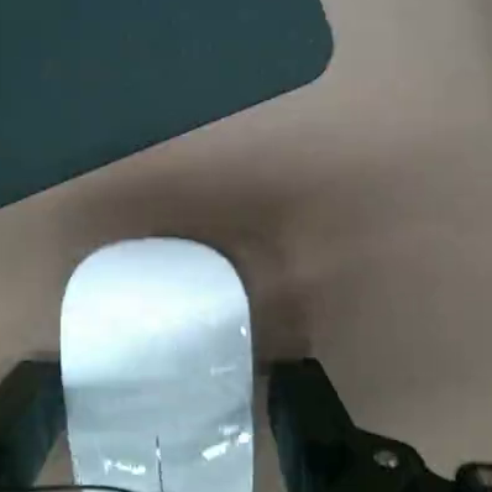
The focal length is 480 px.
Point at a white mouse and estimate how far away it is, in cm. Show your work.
Position in the image: (156, 319)
Edge pixels: (62, 376), (251, 376)
Span in the image = 251 − 62 = 189 px
Real span ≈ 5.5 cm
Depth = focal length × real span / span in the image = 480 × 5.5 / 189 = 14.0 cm
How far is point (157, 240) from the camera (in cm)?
13.9
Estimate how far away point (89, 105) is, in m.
0.145
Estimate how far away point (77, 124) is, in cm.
14.7
